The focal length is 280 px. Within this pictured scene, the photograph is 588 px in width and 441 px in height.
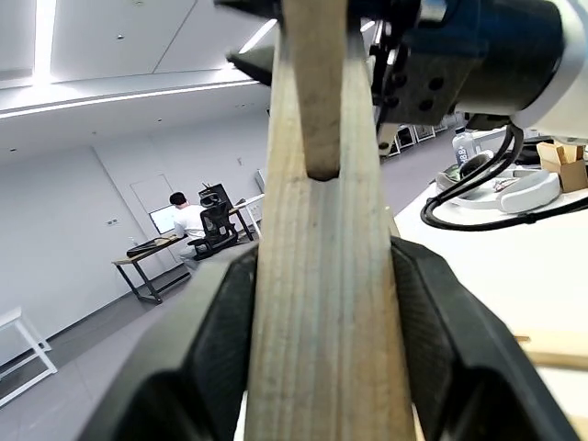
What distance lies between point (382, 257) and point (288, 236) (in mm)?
28

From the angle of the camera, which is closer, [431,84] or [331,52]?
[331,52]

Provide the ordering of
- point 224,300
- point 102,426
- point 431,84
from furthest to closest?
point 431,84, point 224,300, point 102,426

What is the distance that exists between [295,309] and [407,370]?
32mm

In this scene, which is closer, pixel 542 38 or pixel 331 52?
pixel 331 52

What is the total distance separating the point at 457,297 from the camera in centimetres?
6.0

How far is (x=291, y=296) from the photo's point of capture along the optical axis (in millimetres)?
77

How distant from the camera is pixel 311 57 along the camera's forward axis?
6.5 centimetres

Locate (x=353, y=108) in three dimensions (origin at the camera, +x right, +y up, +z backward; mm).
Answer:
(19, 48, -106)

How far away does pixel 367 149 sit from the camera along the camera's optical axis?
98 millimetres

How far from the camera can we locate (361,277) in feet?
0.257

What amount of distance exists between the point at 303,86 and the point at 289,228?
0.039 metres

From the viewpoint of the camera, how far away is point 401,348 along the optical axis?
0.073 meters

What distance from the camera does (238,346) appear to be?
6.9cm

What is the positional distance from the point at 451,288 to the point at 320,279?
3.2 centimetres

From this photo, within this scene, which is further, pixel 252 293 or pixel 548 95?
pixel 548 95

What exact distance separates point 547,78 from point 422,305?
16.8 cm

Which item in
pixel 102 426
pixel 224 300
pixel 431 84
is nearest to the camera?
pixel 102 426

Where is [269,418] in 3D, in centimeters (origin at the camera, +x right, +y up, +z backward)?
(-0.8, -4.5, -6.8)

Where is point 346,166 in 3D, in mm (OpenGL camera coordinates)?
(14, 23, -94)

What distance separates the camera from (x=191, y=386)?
0.051 m

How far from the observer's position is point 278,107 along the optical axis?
0.355ft

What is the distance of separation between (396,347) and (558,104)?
17.3cm
